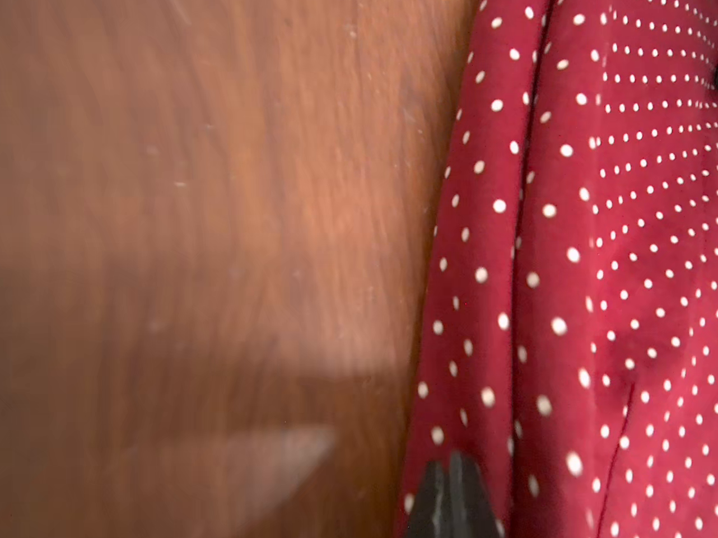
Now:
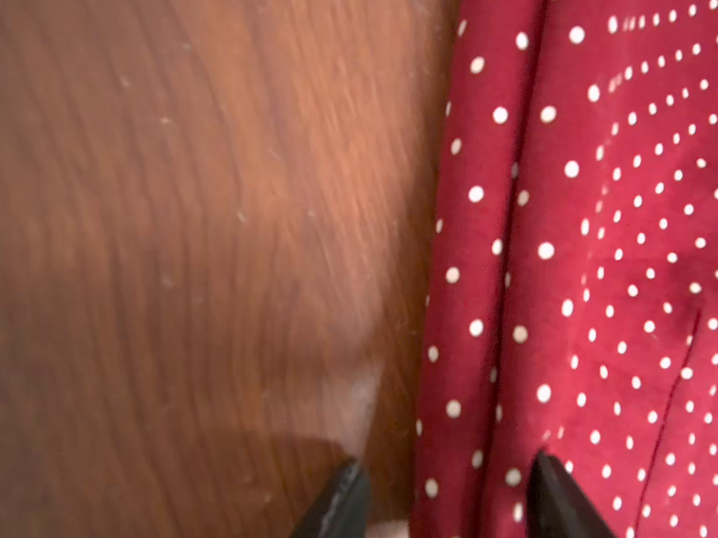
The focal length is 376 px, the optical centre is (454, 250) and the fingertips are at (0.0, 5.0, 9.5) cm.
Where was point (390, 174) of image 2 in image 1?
[370, 246]
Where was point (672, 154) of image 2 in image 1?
[609, 247]
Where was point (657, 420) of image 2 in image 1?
[600, 488]
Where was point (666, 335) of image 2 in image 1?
[605, 405]
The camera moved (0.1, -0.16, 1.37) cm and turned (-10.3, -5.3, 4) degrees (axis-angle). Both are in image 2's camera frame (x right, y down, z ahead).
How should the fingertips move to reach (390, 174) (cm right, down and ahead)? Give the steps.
Match in image 1: (370, 246)
Lens distortion: small
Without the rotation = (370, 246) rotated by (10.3, 5.3, -4) degrees = (402, 183)
Parallax in x = 402 - 390 = 12 px
Pixels from centre = 402 - 454 = -52 px
Depth = (focal length × move right - pixels from centre × move ahead) / parallax = (376 × 0.1 - (-52) × 1.37) / 12 = (37.6 - (-71.24)) / 12 = 108.84 / 12 = 9.1 cm
Right of the camera = (x - centre x) × depth / focal length = (390 - 454) × 9.1 / 376 = -1.5 cm
Down from the camera = (y - centre y) × depth / focal length = (174 - 250) × 9.1 / 376 = -1.8 cm
From the fingertips = (right, down, depth) - fingertips = (-1.5, -1.8, 9.1) - (0.0, 5.0, 9.5) = (-1.5, -6.8, -0.4) cm
If I closed now, would that point be between the fingertips? no
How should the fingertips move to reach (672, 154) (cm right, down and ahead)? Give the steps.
Match in image 1: (609, 247)
Lens distortion: small
Without the rotation = (609, 247) rotated by (10.3, 5.3, -4) degrees = (652, 164)
Parallax in x = 652 - 672 = -20 px
Pixels from centre = 652 - 454 = 198 px
Depth = (focal length × move right - pixels from centre × move ahead) / parallax = (376 × 0.1 - 198 × 1.37) / (-20) = (37.6 - 271.26) / (-20) = -233.66 / (-20) = 11.7 cm
Right of the camera ≈ 6.8 cm
Down from the camera ≈ -2.8 cm
From the fingertips = (right, down, depth) - fingertips = (6.8, -2.8, 11.7) - (0.0, 5.0, 9.5) = (6.8, -7.8, 2.2) cm
If I closed now, would that point be between the fingertips? no
